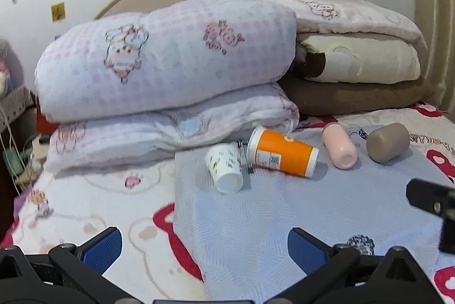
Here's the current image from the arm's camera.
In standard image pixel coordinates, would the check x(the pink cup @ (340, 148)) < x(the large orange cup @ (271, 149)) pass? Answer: no
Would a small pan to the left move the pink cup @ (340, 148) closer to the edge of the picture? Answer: yes
